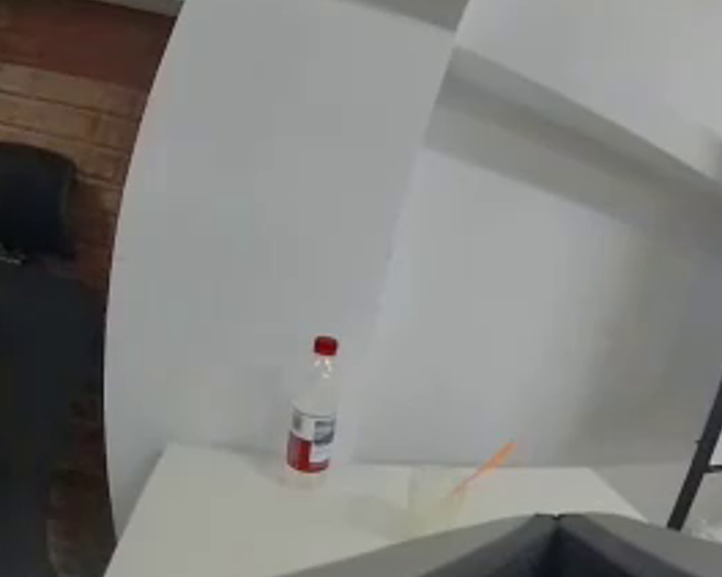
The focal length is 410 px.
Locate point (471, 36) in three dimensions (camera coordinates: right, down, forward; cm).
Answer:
(14.6, -39.9, 58.5)

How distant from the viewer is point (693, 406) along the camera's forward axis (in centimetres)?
92.4

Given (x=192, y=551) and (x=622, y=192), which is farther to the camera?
(x=622, y=192)

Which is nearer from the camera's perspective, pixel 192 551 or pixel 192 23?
pixel 192 551

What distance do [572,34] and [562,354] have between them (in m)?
0.674

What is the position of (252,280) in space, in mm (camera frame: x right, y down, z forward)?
(-150, -12, 606)

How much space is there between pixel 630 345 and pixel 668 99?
60.2 centimetres

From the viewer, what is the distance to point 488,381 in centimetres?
84.8

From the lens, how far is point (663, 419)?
3.023 ft

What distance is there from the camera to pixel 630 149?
2.347ft

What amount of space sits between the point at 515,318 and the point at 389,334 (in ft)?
0.883

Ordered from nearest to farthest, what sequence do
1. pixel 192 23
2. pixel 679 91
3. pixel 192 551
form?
pixel 192 551 → pixel 192 23 → pixel 679 91

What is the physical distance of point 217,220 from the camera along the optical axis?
0.592 metres

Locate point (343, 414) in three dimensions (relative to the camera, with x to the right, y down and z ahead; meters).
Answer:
(-0.033, 0.192, 0.643)

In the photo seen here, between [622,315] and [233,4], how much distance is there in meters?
0.979

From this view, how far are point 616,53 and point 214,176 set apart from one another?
2.300ft

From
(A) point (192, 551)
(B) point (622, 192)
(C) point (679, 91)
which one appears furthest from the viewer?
(B) point (622, 192)

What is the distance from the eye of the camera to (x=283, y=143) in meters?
0.578

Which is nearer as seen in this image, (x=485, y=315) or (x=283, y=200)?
(x=283, y=200)

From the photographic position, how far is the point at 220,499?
0.529 m

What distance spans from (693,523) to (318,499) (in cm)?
128.7

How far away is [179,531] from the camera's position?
0.454 meters

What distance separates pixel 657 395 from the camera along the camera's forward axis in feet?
2.964
